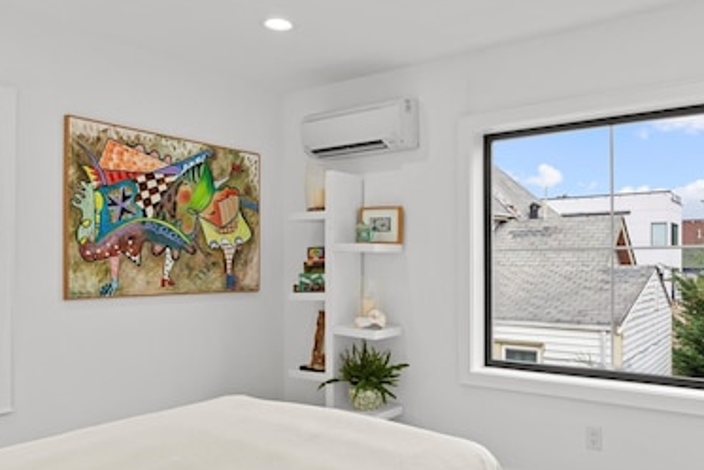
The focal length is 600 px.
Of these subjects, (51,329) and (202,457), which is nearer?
(202,457)

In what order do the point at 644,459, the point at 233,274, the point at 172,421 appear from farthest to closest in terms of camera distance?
the point at 233,274
the point at 644,459
the point at 172,421

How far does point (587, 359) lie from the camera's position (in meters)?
3.10

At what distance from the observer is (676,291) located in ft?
9.24

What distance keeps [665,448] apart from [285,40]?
2850 millimetres

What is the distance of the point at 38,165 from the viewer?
122 inches

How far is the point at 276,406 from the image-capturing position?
8.12 feet

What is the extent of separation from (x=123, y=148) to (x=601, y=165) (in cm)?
257

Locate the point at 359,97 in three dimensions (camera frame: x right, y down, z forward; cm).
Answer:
(7, -86, 389)

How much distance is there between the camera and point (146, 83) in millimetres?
3549

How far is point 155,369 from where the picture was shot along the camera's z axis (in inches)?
137

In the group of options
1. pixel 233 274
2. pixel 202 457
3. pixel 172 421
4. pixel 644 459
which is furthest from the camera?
pixel 233 274

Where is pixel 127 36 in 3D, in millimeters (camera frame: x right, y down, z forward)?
(-1156, -1023, 3358)

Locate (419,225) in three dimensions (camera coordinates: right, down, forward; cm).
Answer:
(42, -5, 357)

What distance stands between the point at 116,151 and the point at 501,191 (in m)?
2.14

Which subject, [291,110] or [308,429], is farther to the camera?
[291,110]

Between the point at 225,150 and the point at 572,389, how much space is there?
252cm

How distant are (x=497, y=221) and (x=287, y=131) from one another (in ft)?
5.34

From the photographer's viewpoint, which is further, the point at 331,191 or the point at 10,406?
the point at 331,191

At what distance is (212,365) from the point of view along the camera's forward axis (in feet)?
12.3

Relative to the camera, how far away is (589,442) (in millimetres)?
2874

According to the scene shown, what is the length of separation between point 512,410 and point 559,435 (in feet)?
0.93

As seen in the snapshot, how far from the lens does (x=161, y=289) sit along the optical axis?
3525 mm
